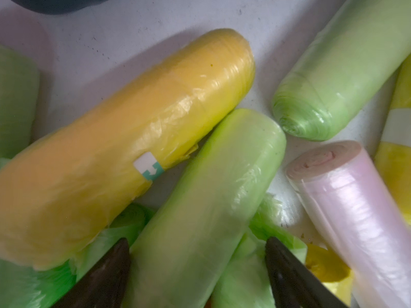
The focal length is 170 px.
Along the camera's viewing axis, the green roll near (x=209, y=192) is 9.6 centimeters out.
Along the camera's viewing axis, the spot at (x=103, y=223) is 8.9 centimeters out.
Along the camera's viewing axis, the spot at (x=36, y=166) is 7.1 centimeters out.
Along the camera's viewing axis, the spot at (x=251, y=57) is 10.5 centimeters out.
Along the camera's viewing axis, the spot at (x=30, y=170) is 7.0 centimeters out.
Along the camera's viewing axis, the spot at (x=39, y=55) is 12.8 centimeters out.
